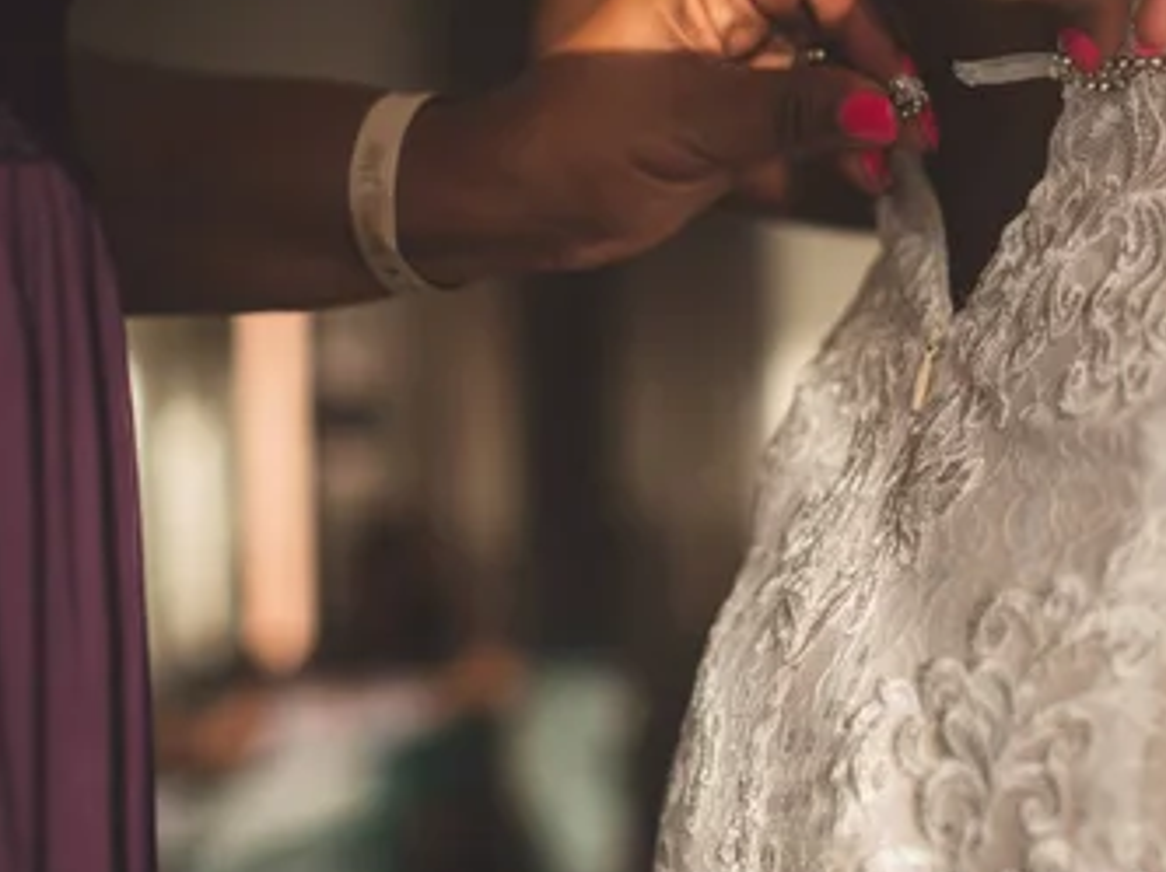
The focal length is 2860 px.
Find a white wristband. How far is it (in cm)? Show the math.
Pixel: (383, 190)
Endpoints: (383, 99), (390, 292)
Size in the image = sqrt((390 - 383)**2 + (292 - 99)**2) = 193 px
Actual size ~ 6.3 cm
Distance from the camera = focal length * actual size / size in the image = 2860 * 6.3 / 193 = 93.4 cm
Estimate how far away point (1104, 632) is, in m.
0.748
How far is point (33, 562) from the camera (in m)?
0.743
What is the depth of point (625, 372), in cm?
103.0
